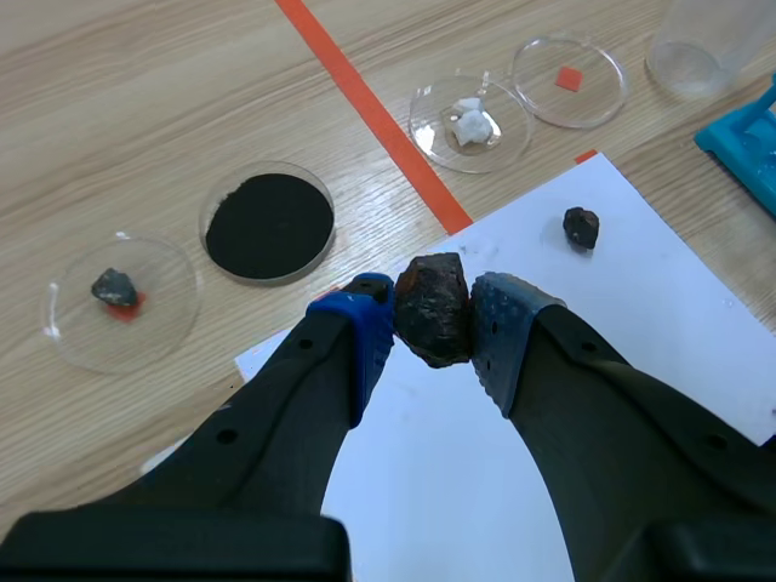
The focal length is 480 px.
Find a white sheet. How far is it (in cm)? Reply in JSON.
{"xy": [632, 278], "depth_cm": 31.7}
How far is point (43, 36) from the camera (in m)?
0.375
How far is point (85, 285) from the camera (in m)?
0.300
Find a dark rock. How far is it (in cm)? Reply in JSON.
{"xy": [433, 303], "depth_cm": 14.0}
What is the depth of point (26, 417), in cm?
27.0
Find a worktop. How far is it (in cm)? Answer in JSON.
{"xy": [133, 110], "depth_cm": 35.2}
